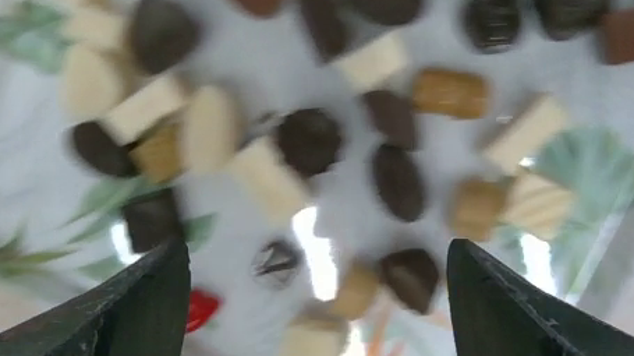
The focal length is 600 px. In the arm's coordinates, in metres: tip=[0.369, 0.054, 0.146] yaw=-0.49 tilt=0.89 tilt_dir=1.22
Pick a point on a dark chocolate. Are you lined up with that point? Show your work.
Dark chocolate: at (410, 274)
Where the gripper would land, going straight down: (369, 215)
Gap right in the image ~ 0.018 m
Gap up in the image ~ -0.023 m
Image right, in the arm's axes = (cos(yaw), sin(yaw)) = (cos(-0.49), sin(-0.49)) = (0.882, -0.471)
Image up, in the arm's axes = (-sin(yaw), cos(yaw)) = (0.471, 0.882)
Move = gap right * image right + gap up * image up = 0.018 * (0.882, -0.471) + (-0.023) * (0.471, 0.882) = (0.005, -0.029) m
Goal = tip + move = (0.369, 0.054) + (0.005, -0.029) = (0.374, 0.025) m
Length of the move = sqrt(0.005**2 + (-0.029)**2) = 0.029 m
Lined up (within 0.02 m)? 0.029 >= 0.02, so no
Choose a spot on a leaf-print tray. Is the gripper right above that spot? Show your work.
Leaf-print tray: at (36, 232)
Where the gripper would land, going straight down: (369, 215)
Gap right in the image ~ -0.166 m
Gap up in the image ~ -0.012 m
Image right, in the arm's axes = (cos(yaw), sin(yaw)) = (cos(-0.49), sin(-0.49)) = (0.882, -0.471)
Image up, in the arm's axes = (-sin(yaw), cos(yaw)) = (0.471, 0.882)
Move = gap right * image right + gap up * image up = -0.166 * (0.882, -0.471) + (-0.012) * (0.471, 0.882) = (-0.152, 0.068) m
Goal = tip + move = (0.369, 0.054) + (-0.152, 0.068) = (0.217, 0.122) m
Length of the move = sqrt((-0.152)**2 + 0.068**2) = 0.167 m
Lined up (within 0.02 m)? 0.167 >= 0.02, so no
